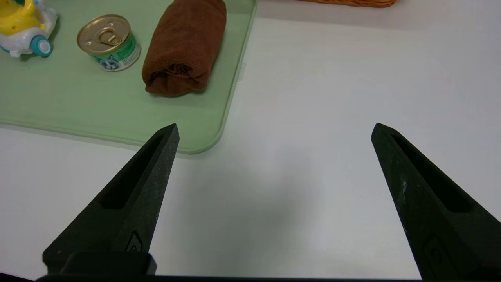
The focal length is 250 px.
1. Tell me the width of the small tin can in the real world. (Unit: centimeters)
5.7
2. Order the green tray and the dark brown terry towel by distance to the camera: which is closest?
dark brown terry towel
3. Give the depth of the small tin can relative to the camera. (Unit: centimeters)
31.0
